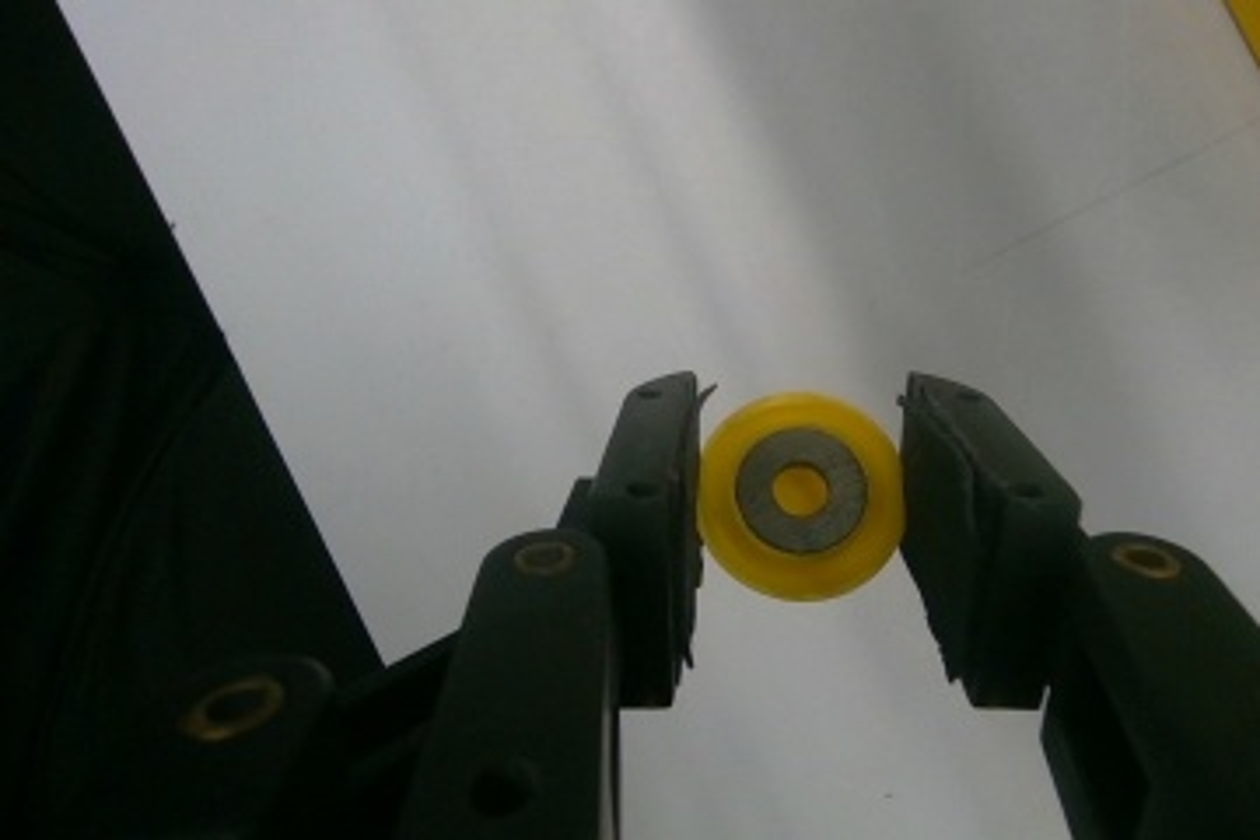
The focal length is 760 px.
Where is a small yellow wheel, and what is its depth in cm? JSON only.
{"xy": [747, 533], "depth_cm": 8.8}
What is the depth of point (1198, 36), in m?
0.229
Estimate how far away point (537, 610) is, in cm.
6.4
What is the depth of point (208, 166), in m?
0.231
